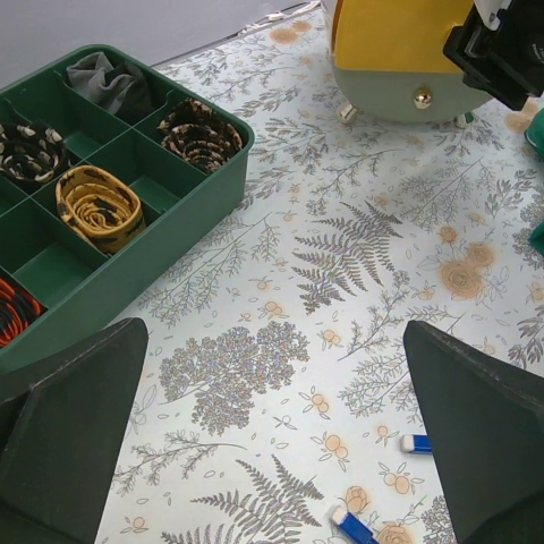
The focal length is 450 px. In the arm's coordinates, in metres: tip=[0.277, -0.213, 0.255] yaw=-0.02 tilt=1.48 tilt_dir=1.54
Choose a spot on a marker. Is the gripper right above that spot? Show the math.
Marker: pixel (345, 520)
Where the gripper would land: (252, 469)
Gap right in the picture ~ 0.067 m
Gap up in the picture ~ -0.036 m
Picture right, in the arm's axes = (cos(yaw), sin(yaw)) = (cos(-0.02), sin(-0.02)) = (1.000, -0.020)
Picture up, in the arm's axes = (-sin(yaw), cos(yaw)) = (0.020, 1.000)
Move = gap right * picture right + gap up * picture up = 0.067 * (1.000, -0.020) + (-0.036) * (0.020, 1.000) = (0.066, -0.037) m
Goal = tip + move = (0.277, -0.213) + (0.066, -0.037) = (0.343, -0.250) m
Length of the move = sqrt(0.066**2 + (-0.037)**2) = 0.076 m
Lined up (within 0.02 m)? 0.076 >= 0.02, so no
